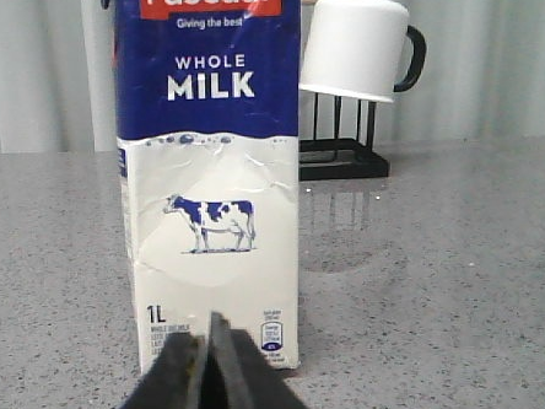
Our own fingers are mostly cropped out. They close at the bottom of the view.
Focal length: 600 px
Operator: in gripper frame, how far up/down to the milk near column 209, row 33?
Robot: 6.2 cm up
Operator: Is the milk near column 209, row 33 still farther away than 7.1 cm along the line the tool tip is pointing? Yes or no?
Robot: yes
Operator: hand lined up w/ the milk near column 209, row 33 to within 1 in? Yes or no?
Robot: no
